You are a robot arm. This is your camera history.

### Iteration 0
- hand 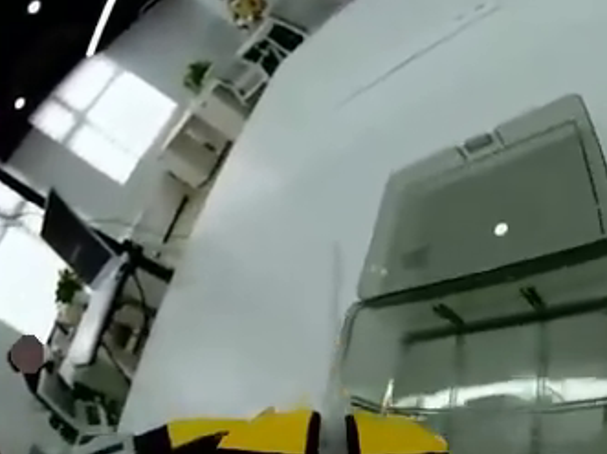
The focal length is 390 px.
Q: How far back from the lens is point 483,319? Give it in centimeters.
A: 20 centimeters
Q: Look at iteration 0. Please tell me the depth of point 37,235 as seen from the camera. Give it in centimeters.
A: 384 centimeters

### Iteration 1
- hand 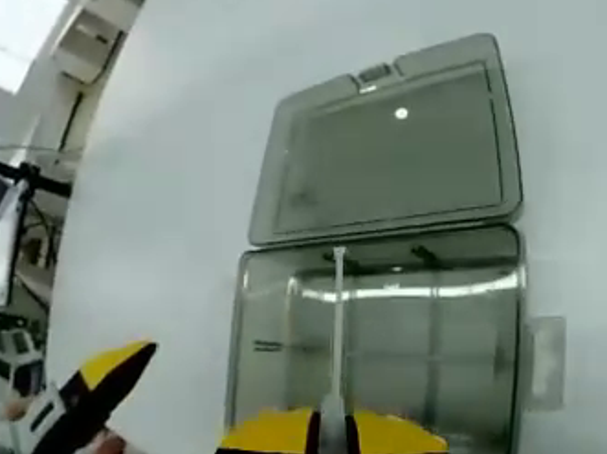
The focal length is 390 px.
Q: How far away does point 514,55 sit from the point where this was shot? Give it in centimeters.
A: 20 centimeters
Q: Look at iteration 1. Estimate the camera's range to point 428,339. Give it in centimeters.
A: 20 centimeters
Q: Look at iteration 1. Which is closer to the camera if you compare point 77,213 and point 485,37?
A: point 485,37
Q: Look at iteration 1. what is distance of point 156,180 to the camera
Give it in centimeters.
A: 45 centimeters
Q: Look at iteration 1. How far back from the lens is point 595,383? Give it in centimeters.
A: 13 centimeters
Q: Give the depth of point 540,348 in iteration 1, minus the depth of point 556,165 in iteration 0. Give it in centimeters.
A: -6 centimeters
